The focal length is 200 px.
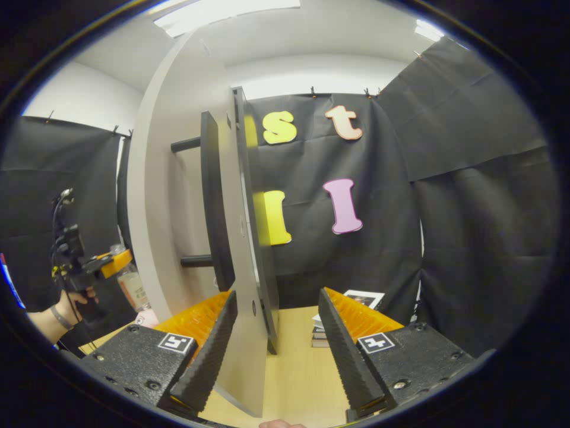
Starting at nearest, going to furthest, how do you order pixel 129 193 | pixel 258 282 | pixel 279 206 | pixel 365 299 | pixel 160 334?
pixel 160 334 < pixel 129 193 < pixel 258 282 < pixel 365 299 < pixel 279 206

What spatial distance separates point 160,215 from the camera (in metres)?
0.094

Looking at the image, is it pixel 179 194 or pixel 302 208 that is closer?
pixel 179 194

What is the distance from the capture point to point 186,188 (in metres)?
0.132

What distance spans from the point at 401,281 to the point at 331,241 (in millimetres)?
446

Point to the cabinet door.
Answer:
(244, 333)

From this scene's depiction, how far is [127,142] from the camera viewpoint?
2.905 ft

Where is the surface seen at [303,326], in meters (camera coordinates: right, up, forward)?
(0.072, -0.451, 0.569)

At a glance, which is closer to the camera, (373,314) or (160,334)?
(160,334)

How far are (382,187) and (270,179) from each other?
0.519m

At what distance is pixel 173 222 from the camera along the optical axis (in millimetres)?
108

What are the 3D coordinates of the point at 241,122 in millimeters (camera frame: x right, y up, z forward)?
(-105, 261, 423)

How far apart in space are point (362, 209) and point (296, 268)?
411 mm

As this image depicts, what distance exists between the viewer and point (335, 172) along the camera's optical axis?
825 mm

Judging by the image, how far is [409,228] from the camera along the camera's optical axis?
77.0 cm

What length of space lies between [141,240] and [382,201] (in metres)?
0.884

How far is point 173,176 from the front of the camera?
0.373 ft

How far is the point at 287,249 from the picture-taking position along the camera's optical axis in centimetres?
80.5

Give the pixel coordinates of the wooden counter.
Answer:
(298,369)
